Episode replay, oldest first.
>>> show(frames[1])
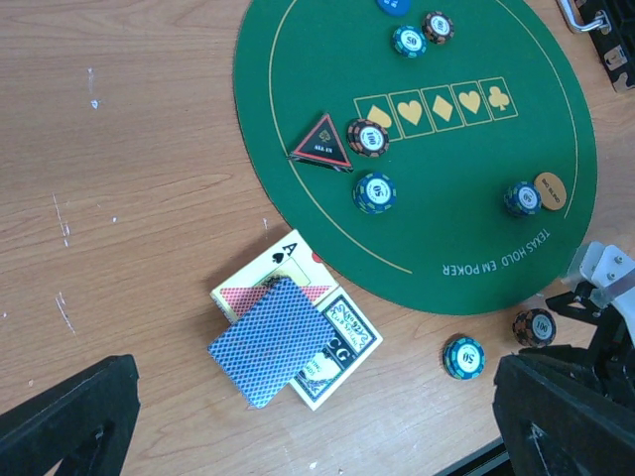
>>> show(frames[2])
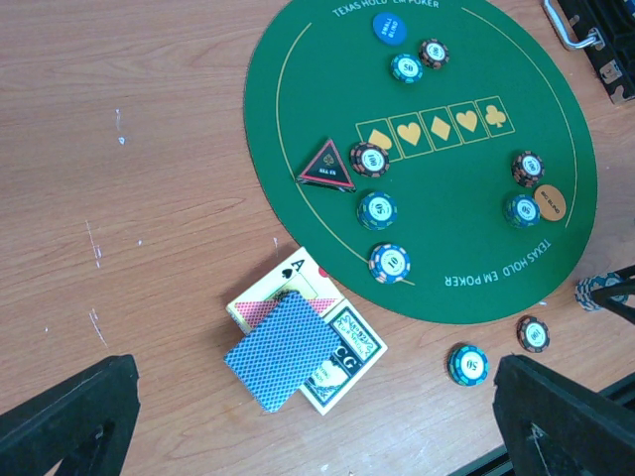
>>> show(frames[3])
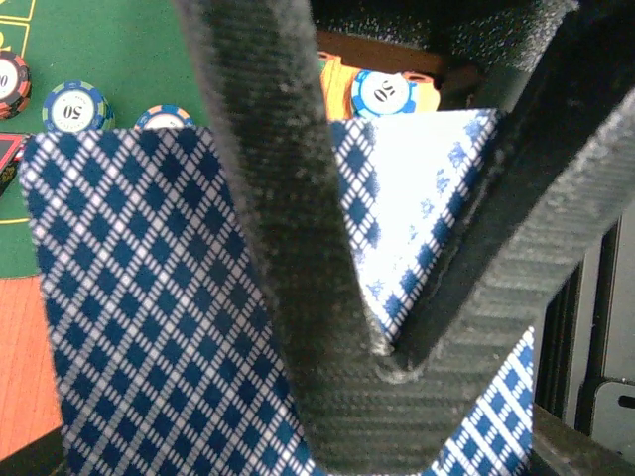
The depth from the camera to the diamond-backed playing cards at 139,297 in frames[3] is 48 mm.
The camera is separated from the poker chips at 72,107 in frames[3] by 238 mm.
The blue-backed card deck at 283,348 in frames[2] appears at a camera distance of 337 mm.
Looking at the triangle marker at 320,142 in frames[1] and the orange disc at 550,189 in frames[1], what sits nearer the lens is the triangle marker.
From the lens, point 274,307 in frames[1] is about 313 mm away.
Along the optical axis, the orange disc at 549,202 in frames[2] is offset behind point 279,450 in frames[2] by 147 mm.
